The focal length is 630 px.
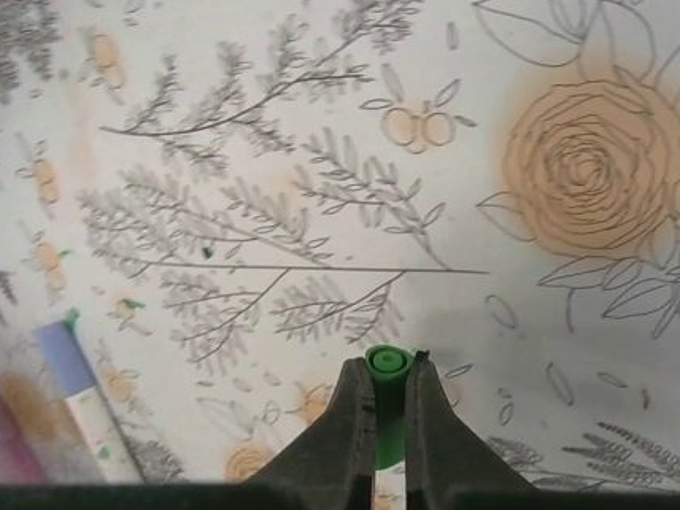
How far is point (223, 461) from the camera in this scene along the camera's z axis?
0.246 m

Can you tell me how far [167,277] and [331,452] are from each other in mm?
152

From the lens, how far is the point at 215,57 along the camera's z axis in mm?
184

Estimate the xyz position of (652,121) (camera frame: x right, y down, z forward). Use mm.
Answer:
(66, -28, 127)

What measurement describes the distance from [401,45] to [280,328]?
9.7 cm

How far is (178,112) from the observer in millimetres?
198

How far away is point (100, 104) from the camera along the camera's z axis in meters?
0.215

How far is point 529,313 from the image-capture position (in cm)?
15.6

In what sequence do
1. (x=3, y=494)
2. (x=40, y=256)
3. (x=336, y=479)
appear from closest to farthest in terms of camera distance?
(x=3, y=494)
(x=336, y=479)
(x=40, y=256)

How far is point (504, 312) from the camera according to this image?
0.160 metres

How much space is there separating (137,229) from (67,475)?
16.4 cm

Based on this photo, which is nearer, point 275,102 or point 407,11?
point 407,11

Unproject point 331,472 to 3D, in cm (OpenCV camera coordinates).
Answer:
(-0.1, 2.8, 8.0)

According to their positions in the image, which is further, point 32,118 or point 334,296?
point 32,118

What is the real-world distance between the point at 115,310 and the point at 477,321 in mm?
149

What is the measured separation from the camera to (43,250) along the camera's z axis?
0.261 m

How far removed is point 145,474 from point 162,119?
0.161 meters

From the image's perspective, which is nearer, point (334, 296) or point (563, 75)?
point (563, 75)

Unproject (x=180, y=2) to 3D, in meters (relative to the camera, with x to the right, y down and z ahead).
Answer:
(-0.044, -0.071, 0.184)

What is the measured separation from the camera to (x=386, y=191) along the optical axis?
0.549 ft

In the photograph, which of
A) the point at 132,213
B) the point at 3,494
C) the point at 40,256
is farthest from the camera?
the point at 40,256

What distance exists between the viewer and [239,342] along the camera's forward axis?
8.58 inches

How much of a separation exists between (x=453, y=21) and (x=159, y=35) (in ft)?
0.303
